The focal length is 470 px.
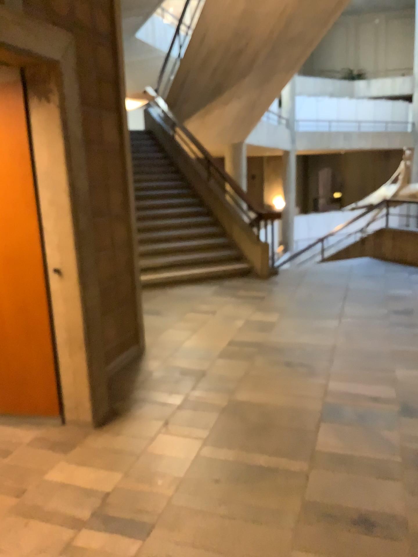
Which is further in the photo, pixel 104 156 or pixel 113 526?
pixel 104 156

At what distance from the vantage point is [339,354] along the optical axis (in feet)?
12.4

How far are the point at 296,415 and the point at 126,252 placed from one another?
1.83 m

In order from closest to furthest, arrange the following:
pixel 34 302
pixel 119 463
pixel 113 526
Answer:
pixel 113 526 < pixel 119 463 < pixel 34 302

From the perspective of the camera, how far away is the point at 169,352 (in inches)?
158

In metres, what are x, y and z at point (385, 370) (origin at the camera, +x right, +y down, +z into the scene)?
(1.31, 0.72, 3.48)

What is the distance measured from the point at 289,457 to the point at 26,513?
132cm

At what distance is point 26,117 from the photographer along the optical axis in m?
2.53

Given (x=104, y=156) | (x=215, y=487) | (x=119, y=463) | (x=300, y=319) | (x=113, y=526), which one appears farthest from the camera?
(x=300, y=319)

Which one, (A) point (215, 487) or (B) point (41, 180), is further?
(B) point (41, 180)

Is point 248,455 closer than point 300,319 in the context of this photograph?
Yes

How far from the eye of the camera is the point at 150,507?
2.18 meters

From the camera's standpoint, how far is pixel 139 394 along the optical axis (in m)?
3.30

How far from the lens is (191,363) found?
148 inches

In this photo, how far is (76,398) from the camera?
9.44 feet

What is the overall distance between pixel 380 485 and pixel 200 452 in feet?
3.04

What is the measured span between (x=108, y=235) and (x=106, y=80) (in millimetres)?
1126

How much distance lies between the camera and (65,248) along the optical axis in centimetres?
269

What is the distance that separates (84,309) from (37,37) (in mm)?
1422

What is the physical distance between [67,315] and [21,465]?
837mm

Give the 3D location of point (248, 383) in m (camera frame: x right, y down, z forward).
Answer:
(0.29, 0.79, 3.38)

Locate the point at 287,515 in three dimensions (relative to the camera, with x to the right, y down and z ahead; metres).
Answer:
(0.35, 1.07, 2.08)

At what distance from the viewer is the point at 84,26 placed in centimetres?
307
